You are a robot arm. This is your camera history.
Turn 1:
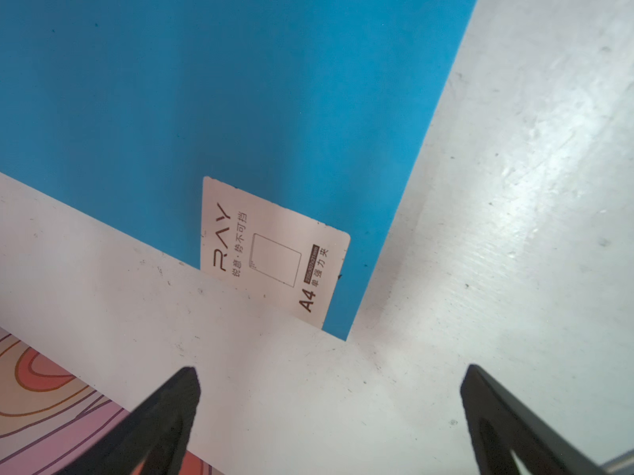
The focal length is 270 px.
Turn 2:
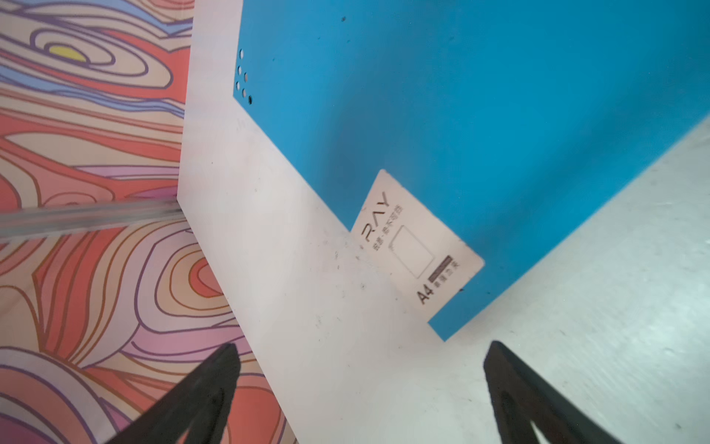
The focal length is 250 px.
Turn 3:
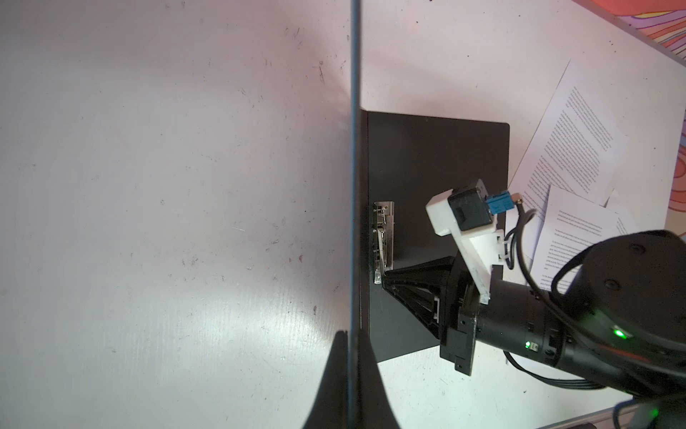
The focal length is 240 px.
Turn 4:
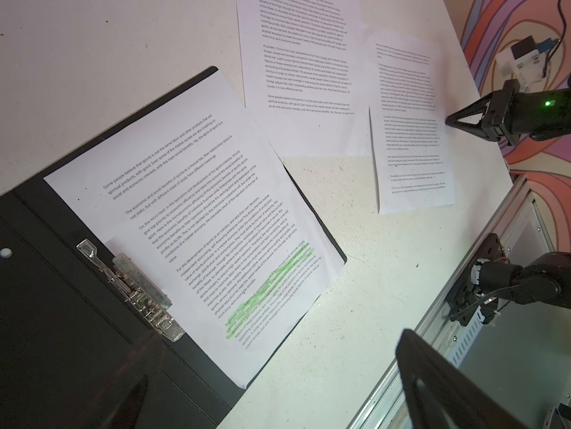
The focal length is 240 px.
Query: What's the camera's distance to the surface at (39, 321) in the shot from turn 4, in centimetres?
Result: Roughly 20.8 cm from the viewpoint.
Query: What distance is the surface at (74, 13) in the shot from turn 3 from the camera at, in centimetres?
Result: Depth: 20.0 cm.
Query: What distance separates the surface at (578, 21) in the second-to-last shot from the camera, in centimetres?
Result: About 39.1 cm from the camera.
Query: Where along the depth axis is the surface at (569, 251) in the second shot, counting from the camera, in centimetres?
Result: About 12.4 cm from the camera.
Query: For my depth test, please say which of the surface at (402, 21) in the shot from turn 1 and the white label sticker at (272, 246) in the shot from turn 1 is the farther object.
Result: The white label sticker at (272, 246) in the shot from turn 1 is the more distant one.
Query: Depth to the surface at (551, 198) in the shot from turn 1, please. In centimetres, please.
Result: The depth is 10.4 cm.
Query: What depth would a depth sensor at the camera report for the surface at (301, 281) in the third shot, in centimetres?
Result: 27.9 cm.
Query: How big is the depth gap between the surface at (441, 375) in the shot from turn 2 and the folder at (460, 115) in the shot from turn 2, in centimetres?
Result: I'd say 5.8 cm.
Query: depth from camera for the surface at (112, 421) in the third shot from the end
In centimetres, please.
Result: It's roughly 33.0 cm from the lens.
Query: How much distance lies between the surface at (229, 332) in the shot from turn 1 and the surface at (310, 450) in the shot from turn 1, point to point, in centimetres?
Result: roughly 13.1 cm
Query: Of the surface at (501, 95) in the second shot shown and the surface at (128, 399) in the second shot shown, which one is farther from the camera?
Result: the surface at (128, 399) in the second shot shown
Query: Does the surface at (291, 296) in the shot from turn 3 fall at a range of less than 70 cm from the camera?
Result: yes
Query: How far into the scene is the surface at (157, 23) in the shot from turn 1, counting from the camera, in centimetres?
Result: Roughly 11.5 cm from the viewpoint.
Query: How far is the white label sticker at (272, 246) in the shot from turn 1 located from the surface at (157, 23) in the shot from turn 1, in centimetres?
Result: Somewhere around 10.3 cm.
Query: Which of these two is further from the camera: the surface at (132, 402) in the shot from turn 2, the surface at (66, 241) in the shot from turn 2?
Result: the surface at (66, 241) in the shot from turn 2
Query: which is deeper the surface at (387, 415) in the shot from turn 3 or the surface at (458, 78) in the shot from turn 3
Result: The more distant is the surface at (458, 78) in the shot from turn 3.
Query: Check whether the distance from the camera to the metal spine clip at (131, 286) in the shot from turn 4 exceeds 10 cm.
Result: yes
